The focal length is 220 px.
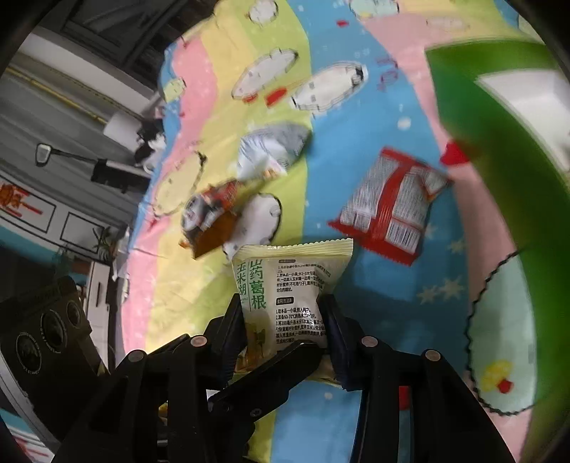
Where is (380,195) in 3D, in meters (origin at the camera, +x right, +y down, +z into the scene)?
(0.060, -0.030, 0.124)

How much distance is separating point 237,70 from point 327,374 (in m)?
0.571

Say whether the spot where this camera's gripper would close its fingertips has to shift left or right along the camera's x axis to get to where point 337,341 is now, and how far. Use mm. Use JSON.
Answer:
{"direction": "right", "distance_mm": 21}

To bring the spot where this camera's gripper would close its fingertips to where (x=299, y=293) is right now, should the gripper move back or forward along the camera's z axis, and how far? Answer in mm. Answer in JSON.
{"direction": "back", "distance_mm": 32}

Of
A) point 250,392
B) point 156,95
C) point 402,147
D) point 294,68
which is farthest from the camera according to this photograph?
point 156,95

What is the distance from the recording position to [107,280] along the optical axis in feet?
4.895

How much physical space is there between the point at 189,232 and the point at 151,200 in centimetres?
29.9

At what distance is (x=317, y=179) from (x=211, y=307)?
15.5cm

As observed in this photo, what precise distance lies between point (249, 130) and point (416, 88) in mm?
220

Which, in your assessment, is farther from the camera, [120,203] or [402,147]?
[120,203]

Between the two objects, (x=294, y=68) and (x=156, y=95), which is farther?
(x=156, y=95)

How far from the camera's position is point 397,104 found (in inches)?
6.03

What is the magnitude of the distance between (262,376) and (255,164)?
0.174 m

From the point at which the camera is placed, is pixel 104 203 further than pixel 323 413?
Yes

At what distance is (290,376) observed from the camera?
7.9cm

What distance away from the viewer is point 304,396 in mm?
120

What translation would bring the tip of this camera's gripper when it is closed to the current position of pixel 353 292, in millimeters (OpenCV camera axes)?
(43, -6, 1)

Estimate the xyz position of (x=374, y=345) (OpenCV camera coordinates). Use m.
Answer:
(0.035, 0.039, 0.072)

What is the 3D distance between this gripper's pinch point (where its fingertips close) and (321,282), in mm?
32

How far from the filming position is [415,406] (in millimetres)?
51

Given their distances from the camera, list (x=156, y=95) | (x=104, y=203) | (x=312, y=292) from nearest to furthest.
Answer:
(x=312, y=292) < (x=156, y=95) < (x=104, y=203)

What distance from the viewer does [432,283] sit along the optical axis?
10.3 cm

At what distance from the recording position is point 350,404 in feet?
0.334

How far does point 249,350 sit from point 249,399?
0.030 metres

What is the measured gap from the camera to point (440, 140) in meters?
0.123

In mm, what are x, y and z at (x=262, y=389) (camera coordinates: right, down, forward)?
(-8, 57, 72)

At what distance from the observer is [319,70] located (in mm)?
242
